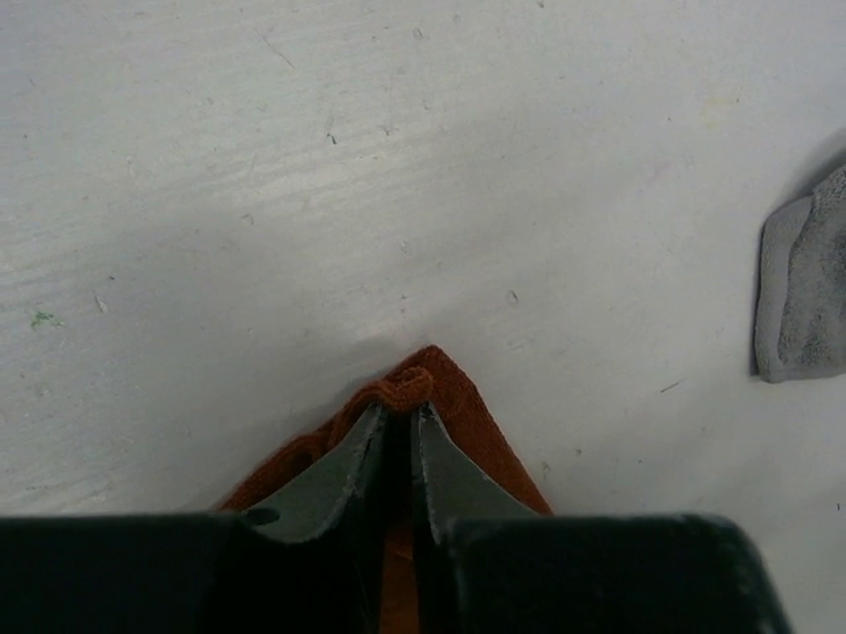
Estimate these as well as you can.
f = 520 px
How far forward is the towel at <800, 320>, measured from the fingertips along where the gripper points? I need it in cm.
The towel at <800, 320> is 6.6 cm ahead.
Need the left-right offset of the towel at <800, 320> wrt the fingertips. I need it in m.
Should be 0.169 m right.
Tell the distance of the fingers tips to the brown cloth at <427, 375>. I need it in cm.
The gap is 1.2 cm.
